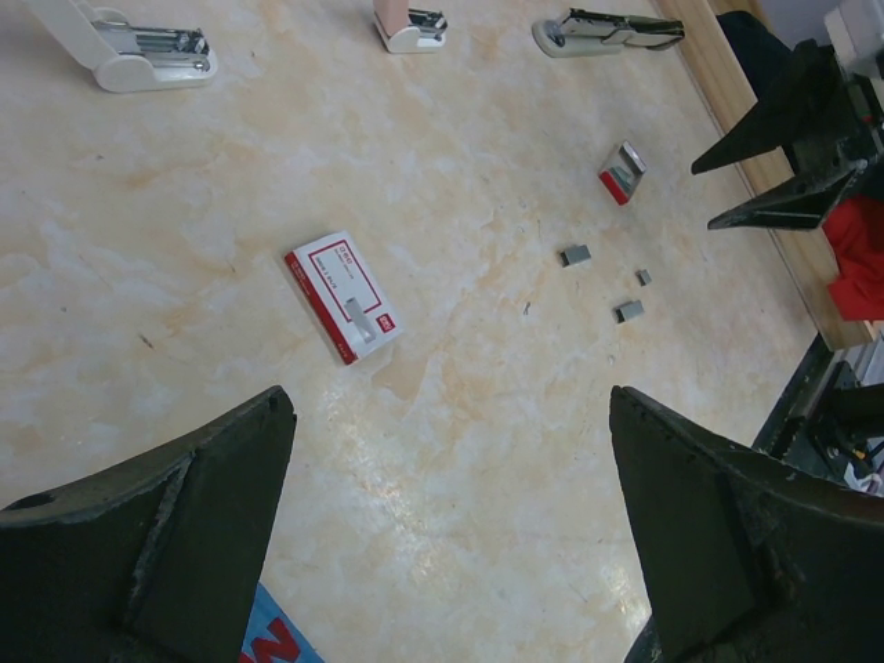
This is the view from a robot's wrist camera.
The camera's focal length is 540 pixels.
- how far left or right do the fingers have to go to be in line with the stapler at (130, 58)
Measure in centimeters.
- 15.4 centimeters left
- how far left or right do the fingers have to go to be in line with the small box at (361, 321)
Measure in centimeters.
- 5.1 centimeters left
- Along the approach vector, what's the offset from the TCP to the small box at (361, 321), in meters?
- 0.115 meters
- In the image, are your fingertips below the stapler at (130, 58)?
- yes
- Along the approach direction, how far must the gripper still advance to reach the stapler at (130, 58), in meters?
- 0.180 meters
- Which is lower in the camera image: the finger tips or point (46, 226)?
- the finger tips
